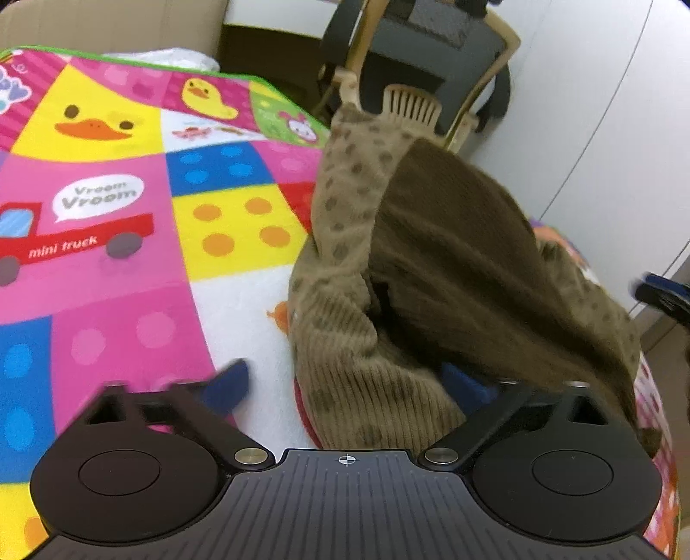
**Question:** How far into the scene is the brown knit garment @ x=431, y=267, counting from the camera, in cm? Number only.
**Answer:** 18

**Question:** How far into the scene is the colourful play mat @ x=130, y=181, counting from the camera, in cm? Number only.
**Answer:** 23

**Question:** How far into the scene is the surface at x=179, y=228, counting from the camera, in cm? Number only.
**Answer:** 21

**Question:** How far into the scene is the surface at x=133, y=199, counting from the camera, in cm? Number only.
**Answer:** 21

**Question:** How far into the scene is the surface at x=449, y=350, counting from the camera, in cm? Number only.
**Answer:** 14

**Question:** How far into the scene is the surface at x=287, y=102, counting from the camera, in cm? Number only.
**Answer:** 66

